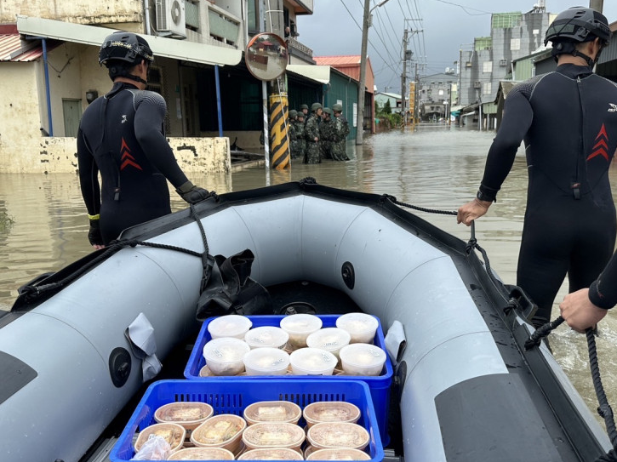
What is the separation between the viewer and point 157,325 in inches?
103

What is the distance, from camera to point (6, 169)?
13.1 m

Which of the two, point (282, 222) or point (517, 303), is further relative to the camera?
point (282, 222)

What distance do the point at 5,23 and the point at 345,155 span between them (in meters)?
9.48

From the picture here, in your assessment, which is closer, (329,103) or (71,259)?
(71,259)

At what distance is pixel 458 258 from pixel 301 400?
1.00m

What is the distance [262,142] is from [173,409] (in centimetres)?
1681

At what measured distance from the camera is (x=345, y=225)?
135 inches

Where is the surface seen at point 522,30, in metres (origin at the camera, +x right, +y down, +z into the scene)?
(27.00, -25.29, 72.35)

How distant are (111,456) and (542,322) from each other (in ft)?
7.08

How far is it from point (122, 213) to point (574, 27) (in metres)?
2.46

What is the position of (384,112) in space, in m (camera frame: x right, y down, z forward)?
(8.35, -13.03, 63.75)

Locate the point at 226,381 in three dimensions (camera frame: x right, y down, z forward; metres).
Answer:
(-0.29, 0.54, 2.10)

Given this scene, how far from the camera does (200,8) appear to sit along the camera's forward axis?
16028mm

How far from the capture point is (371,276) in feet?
9.90

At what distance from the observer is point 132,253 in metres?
2.68

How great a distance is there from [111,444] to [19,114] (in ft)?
41.3

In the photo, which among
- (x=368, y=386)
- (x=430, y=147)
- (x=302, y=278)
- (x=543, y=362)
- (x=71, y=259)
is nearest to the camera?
(x=543, y=362)

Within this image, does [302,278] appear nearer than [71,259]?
Yes

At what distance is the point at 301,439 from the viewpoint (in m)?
1.83

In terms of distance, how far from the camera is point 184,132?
56.7ft

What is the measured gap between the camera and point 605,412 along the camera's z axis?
1.38 meters

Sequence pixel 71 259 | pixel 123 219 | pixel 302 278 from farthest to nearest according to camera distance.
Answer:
pixel 71 259
pixel 302 278
pixel 123 219
